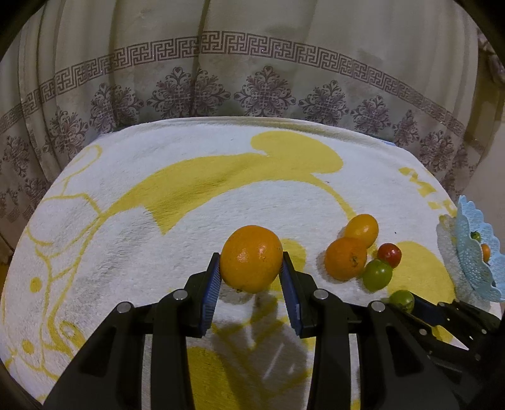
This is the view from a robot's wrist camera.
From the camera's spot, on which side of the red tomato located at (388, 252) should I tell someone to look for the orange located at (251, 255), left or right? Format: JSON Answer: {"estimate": "left"}
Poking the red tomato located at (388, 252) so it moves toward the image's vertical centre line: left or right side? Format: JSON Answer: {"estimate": "right"}
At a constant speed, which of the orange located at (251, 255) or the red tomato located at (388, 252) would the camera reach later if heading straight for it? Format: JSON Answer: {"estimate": "the red tomato"}
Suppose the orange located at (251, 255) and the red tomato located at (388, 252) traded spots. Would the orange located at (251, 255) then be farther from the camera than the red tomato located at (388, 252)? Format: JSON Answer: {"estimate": "yes"}
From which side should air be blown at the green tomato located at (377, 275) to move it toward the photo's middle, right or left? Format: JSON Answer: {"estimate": "right"}
